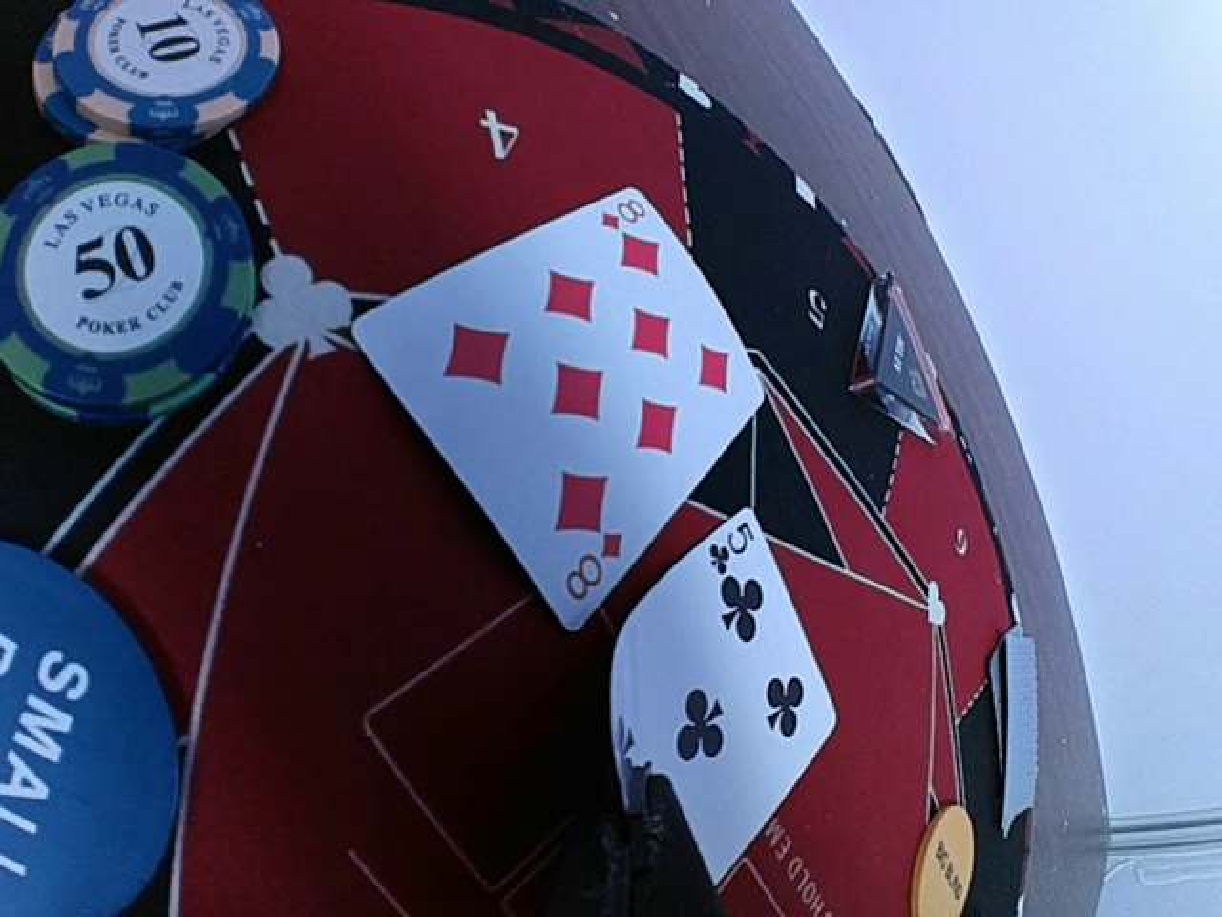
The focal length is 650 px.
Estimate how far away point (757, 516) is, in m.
0.146
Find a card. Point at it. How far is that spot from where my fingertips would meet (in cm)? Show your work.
Where the fingertips would meet: pixel (630, 799), depth ≈ 9.2 cm
Card: pixel (569, 367), depth ≈ 11.8 cm
Ahead = object depth - fingertip depth = 11.8 - 9.2 = 2.6 cm
Right of the fingertips ≈ -1.1 cm
Down from the fingertips ≈ -7.0 cm
Total distance = √(ahead² + right² + down²) = √(2.6² + (-1.1)² + (-7.0)²) = 7.5 cm
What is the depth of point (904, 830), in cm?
15.9
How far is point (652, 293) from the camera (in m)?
0.139
